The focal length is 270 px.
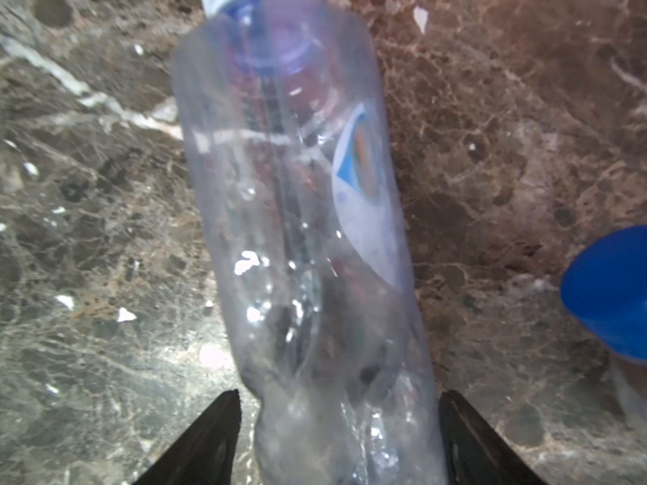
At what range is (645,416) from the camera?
0.099m

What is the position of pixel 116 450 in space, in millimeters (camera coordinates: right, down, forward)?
(-95, 90, 128)

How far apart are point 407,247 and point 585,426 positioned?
100 millimetres

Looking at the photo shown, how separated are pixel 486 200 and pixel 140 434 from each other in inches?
6.96

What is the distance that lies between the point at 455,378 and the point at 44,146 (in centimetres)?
19.3

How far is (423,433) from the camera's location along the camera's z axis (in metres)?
0.082

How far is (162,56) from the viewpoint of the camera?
0.113 m

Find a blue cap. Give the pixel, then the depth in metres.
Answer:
[645,294], 0.059 metres

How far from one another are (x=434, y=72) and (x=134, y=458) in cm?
20.1

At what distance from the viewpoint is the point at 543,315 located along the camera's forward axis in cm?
10.1

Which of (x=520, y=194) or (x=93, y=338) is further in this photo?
(x=93, y=338)

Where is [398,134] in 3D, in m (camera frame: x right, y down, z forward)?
(0.029, -0.039, 0.104)

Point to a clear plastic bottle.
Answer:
(297, 201)

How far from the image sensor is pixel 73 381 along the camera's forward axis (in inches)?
5.03

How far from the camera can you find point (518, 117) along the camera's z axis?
0.099 meters

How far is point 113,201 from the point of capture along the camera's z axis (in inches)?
4.71

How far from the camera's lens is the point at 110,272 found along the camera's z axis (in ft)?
0.400

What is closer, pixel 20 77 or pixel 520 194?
pixel 520 194
